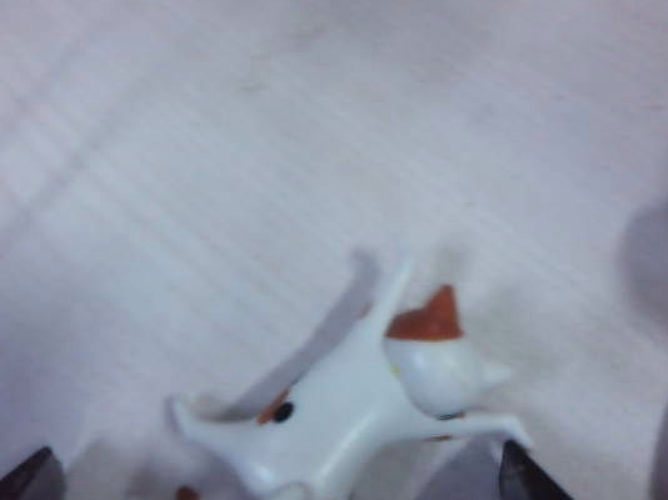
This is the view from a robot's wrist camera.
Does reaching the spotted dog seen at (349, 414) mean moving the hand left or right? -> Right.
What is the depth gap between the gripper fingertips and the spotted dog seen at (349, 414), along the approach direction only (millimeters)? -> Approx. 5 mm.
